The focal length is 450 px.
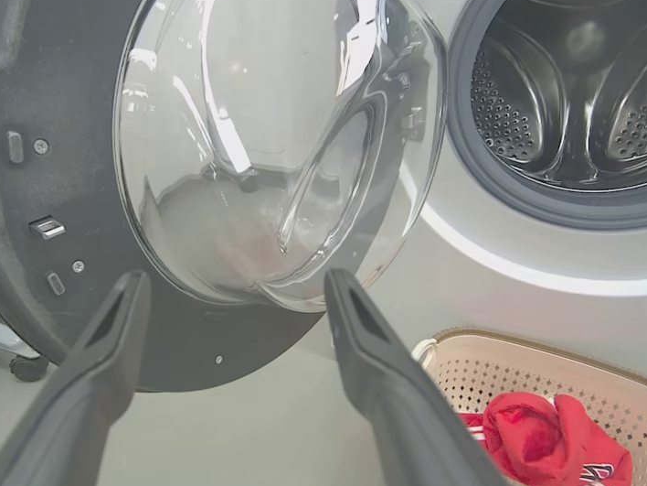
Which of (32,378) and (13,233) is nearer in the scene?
(13,233)

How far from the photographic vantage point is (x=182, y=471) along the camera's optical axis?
0.534 m

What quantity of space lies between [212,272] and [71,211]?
0.101 meters

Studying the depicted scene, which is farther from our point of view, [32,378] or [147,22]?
[32,378]

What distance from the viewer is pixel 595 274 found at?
57.3cm

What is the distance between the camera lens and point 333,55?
0.939 ft

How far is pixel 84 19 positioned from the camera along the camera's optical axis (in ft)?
0.673

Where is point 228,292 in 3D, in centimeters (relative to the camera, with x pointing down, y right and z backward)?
(3.5, -6.8, -31.4)

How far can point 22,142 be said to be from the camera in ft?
0.659

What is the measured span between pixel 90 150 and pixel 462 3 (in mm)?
427

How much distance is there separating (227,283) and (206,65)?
0.469 ft

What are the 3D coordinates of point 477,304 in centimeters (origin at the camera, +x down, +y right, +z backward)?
(7.7, 19.0, -61.6)

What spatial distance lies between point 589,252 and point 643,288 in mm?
65

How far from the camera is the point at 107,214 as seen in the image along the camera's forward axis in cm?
24.3

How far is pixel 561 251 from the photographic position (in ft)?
1.879

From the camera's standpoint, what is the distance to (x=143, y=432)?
0.559 metres

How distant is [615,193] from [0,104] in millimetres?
592

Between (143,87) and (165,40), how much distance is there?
29 millimetres

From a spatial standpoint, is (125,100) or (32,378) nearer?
(125,100)

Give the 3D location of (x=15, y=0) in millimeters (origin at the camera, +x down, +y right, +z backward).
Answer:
(-117, -145, -182)

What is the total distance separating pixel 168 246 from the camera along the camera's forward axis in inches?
10.67
